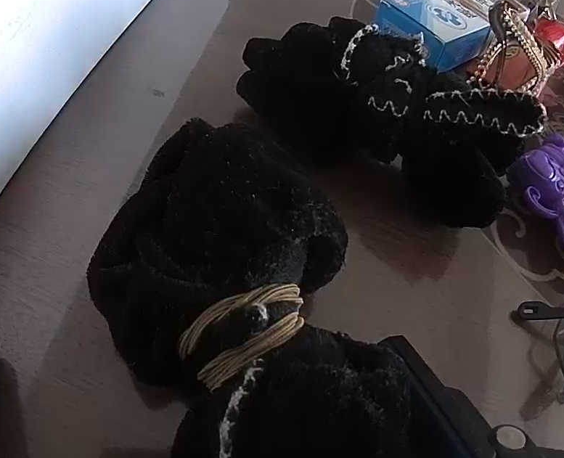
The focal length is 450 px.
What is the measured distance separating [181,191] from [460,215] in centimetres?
9.4

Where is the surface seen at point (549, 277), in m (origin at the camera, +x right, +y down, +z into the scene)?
(0.108, 0.019, 0.154)

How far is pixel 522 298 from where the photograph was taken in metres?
0.15

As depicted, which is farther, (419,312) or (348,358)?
(419,312)

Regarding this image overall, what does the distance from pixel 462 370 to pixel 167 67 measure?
162mm

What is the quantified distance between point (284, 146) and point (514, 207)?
10.0 cm

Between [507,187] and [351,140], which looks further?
[507,187]

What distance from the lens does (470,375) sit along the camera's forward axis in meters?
0.13

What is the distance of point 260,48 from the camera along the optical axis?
0.480 ft

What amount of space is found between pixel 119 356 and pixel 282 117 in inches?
3.73

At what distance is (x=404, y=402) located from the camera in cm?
8.2

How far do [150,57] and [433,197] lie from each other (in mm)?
131

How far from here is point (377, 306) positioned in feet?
0.44

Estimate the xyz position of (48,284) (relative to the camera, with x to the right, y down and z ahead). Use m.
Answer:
(-0.067, 0.017, 0.116)

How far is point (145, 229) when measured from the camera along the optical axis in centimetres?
10.1

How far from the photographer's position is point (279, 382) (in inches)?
3.02

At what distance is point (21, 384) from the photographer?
9.9cm

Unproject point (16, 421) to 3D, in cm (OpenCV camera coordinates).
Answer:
(-6.6, 5.2, 9.4)

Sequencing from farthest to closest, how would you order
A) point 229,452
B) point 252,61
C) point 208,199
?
point 252,61 → point 208,199 → point 229,452

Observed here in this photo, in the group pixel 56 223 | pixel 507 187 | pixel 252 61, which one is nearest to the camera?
pixel 56 223

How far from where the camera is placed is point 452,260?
149 millimetres

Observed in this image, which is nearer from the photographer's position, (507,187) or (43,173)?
(43,173)

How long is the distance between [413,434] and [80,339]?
3.51 inches
